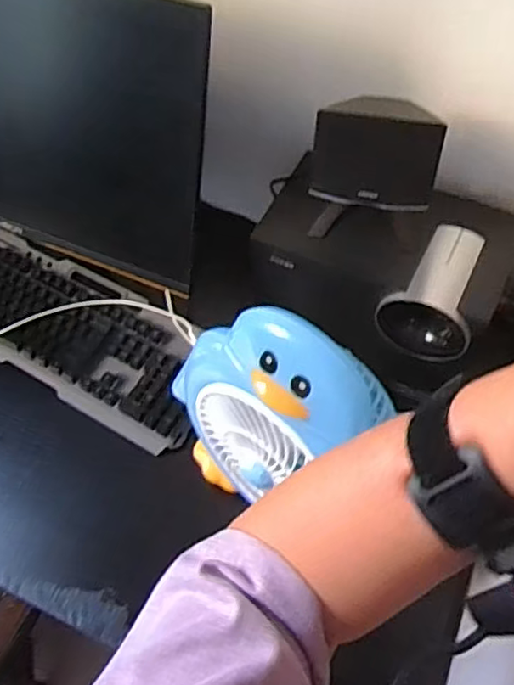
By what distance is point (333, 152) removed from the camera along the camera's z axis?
0.613m

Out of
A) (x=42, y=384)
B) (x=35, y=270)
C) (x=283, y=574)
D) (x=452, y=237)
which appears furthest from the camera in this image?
(x=35, y=270)

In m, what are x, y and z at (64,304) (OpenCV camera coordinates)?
(-0.262, -0.052, 0.830)

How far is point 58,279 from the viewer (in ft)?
2.837

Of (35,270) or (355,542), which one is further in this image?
(35,270)

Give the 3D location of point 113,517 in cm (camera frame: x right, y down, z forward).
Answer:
(-17.5, 21.3, 75.0)

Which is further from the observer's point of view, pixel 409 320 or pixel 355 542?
pixel 409 320

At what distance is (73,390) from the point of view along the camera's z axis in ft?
2.586

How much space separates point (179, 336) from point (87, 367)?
12.6 cm

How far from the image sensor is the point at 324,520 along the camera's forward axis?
0.906ft

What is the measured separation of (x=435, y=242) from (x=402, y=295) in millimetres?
73

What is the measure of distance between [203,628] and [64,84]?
1332 millimetres

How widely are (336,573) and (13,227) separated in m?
0.673

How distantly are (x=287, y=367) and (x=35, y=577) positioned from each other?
1.388 ft

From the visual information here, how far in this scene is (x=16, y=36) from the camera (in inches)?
49.45

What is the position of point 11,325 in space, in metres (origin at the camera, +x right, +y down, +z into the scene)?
(-0.330, -0.023, 0.820)

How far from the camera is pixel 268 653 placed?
253 millimetres

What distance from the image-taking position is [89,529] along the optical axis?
74.0 centimetres

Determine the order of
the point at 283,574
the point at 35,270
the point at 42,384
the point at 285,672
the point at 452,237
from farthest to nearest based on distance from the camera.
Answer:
the point at 35,270 > the point at 42,384 > the point at 452,237 > the point at 283,574 > the point at 285,672

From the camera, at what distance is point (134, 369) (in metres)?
0.792

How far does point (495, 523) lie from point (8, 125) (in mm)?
1355

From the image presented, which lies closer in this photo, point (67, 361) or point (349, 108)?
point (349, 108)

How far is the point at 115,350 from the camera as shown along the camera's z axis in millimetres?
804
